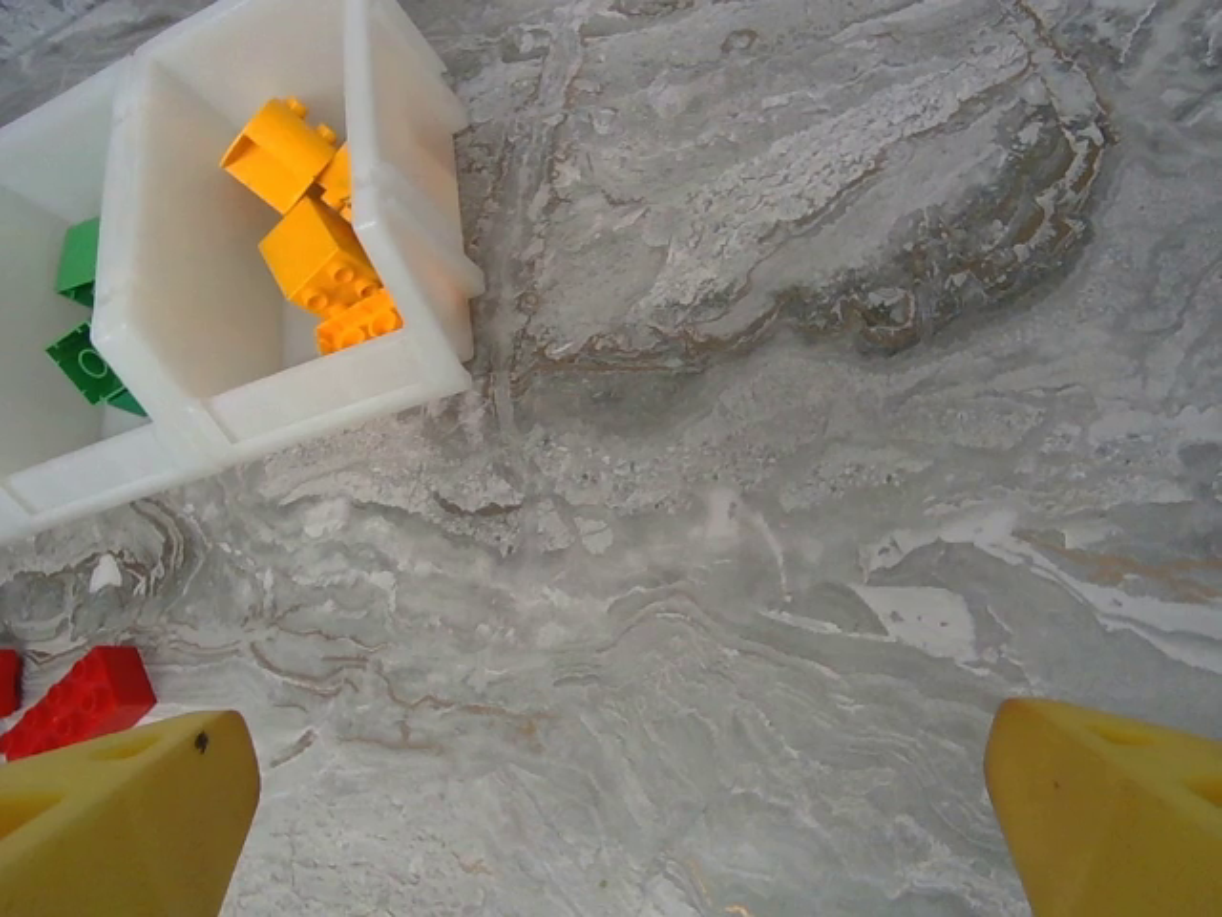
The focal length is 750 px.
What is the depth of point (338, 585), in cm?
30.3
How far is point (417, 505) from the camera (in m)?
0.299
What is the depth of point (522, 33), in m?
0.349
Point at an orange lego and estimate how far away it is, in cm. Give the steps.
Position in the image: (277, 153)
Opposite edges: (251, 190), (304, 123)
Size in pixels = sqrt((304 - 251)^2 + (190 - 123)^2) = 85 px
Real size: about 3.7 cm
Depth = focal length * real size / size in pixels = 750 * 3.7 / 85 = 32.6 cm
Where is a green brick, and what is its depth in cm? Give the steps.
Position in the image: (79, 256)
Opposite edges: (73, 299), (81, 224)
Size in pixels = sqrt((81 - 73)^2 + (299 - 224)^2) = 75 px
Real size: about 3.9 cm
Depth = focal length * real size / size in pixels = 750 * 3.9 / 75 = 39.0 cm
